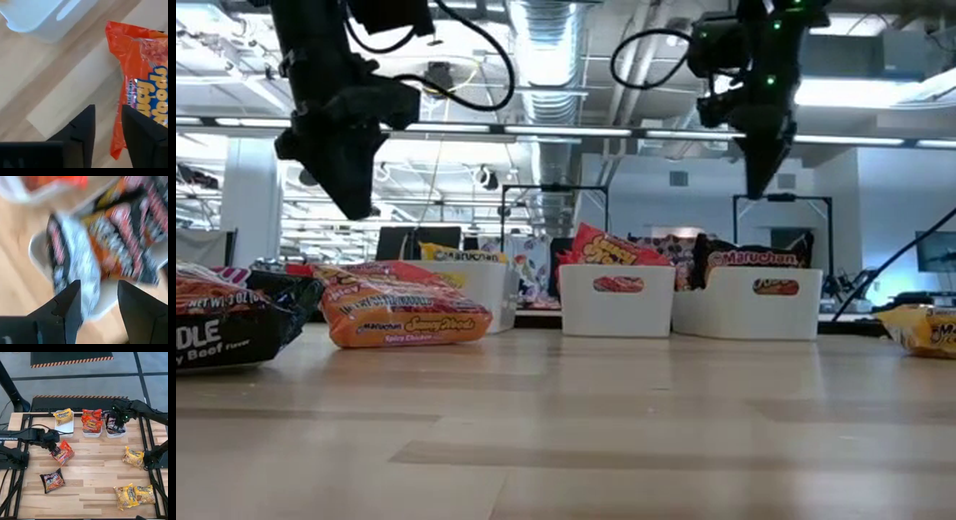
**The red packet at <158, 88>, left or right of the fingertips, and how much (millimetres)? Tell me briefly.**
Roughly 61 millimeters right for the red packet at <158, 88>.

**Distance from the jaw tips to the red packet at <158, 88> along the approach axis (millimetres)? Tell me briefly.**
61 millimeters in the pointing direction.

